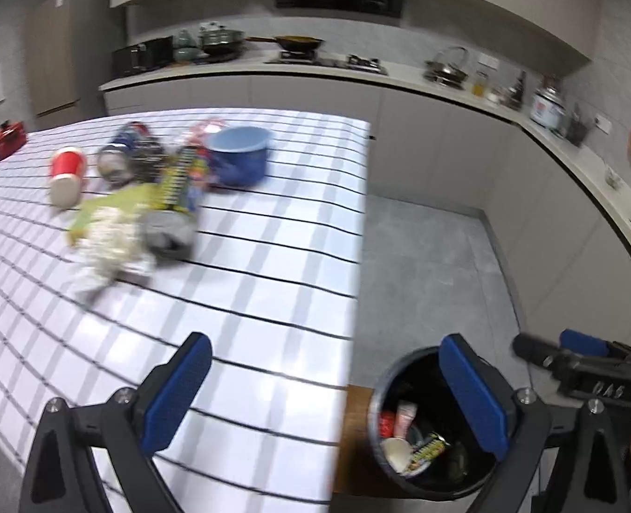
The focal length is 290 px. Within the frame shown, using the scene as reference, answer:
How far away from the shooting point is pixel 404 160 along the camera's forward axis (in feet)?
5.390

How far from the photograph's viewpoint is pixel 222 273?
22.6 cm

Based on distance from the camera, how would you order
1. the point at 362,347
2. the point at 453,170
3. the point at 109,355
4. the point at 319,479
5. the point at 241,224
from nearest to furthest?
the point at 319,479, the point at 109,355, the point at 241,224, the point at 362,347, the point at 453,170

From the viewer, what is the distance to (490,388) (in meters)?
0.068

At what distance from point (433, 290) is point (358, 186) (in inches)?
46.01

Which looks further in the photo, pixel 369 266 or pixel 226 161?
pixel 369 266

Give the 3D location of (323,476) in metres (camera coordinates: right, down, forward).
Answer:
(0.004, 0.126, 0.127)

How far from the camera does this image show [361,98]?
141.2cm

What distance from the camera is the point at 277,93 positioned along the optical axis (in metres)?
1.464

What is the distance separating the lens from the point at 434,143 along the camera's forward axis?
1.511m

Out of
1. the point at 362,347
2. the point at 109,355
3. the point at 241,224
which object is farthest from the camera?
the point at 362,347

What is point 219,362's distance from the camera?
0.173m

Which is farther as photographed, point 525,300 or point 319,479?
point 525,300

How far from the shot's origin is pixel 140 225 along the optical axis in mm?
208

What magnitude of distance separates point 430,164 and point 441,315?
0.943 meters

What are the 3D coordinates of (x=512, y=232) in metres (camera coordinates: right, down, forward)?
(1.131, -0.137, 1.346)

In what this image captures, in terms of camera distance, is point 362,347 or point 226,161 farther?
point 362,347

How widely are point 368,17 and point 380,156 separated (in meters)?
1.057

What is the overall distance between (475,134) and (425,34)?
2.759ft

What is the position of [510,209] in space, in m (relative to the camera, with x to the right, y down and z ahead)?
(1.152, -0.280, 1.383)

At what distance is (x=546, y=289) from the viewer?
990 millimetres

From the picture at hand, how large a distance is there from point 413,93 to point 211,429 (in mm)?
1686

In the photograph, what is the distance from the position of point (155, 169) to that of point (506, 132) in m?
1.809
